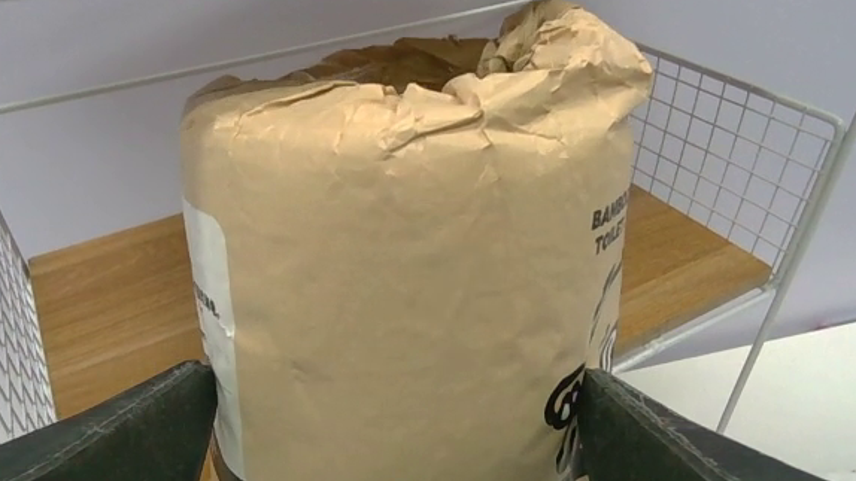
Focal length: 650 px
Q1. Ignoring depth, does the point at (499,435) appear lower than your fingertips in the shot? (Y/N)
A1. Y.

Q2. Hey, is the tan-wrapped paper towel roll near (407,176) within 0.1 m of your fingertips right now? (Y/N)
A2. Y.

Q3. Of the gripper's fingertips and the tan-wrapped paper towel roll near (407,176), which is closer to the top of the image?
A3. The tan-wrapped paper towel roll near (407,176).

